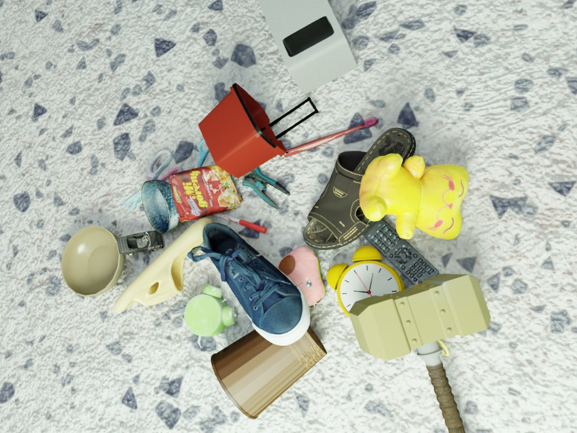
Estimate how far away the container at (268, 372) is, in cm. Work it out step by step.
Edge pixels: (225, 393), (315, 333)
Actual size across the view ≈ 18.9 cm
Size in the image = √((315 - 225)² + (393 - 333)²) = 108 px
Focal length ≈ 550 px
Depth = focal length · actual size / size in the image = 550 · 18.9 / 108 = 96.2 cm
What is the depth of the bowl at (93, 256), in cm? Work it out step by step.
Edge pixels: (93, 225), (93, 295)
Actual size across the view ≈ 15.1 cm
Size in the image = 295 - 225 = 70 px
Depth = focal length · actual size / size in the image = 550 · 15.1 / 70 = 118.6 cm
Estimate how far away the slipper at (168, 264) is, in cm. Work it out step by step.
Edge pixels: (116, 312), (211, 220)
Actual size across the view ≈ 26.3 cm
Size in the image = √((211 - 116)² + (312 - 220)²) = 132 px
Depth = focal length · actual size / size in the image = 550 · 26.3 / 132 = 109.6 cm
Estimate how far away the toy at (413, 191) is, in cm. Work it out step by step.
Edge pixels: (358, 194), (465, 194)
Actual size across the view ≈ 17.7 cm
Size in the image = 465 - 358 = 107 px
Depth = focal length · actual size / size in the image = 550 · 17.7 / 107 = 91.0 cm
